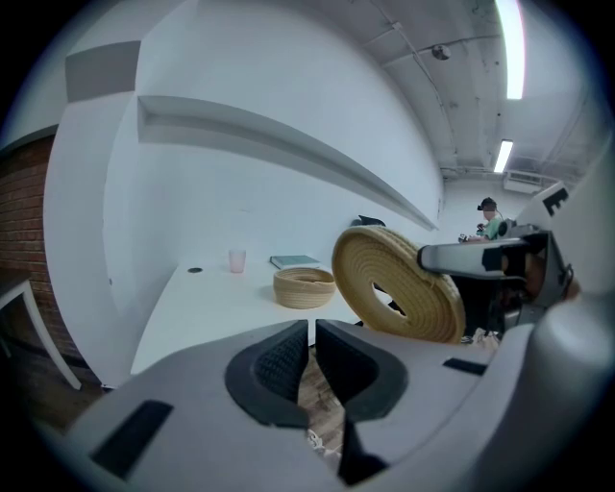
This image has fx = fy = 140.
Query: Find the depth of the basket at pixel (304, 285). [millimeters] Digits only.
Result: 402
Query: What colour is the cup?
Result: The cup is pale pink.
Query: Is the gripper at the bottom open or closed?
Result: Nearly closed, with a small gap
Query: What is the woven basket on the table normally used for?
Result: Storing or holding small items
